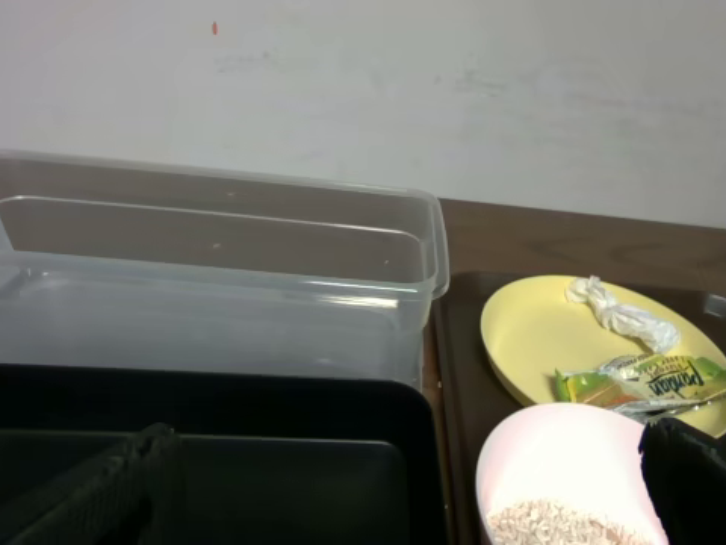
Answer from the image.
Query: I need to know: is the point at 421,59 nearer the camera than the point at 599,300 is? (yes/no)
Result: No
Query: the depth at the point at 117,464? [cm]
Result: 7.9 cm
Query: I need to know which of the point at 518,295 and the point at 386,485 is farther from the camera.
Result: The point at 518,295
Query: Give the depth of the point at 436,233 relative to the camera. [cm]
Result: 29.4 cm
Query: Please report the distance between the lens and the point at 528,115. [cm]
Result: 55.2 cm
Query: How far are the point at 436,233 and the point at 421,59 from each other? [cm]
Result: 31.8 cm
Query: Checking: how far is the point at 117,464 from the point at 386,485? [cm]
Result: 21.5 cm
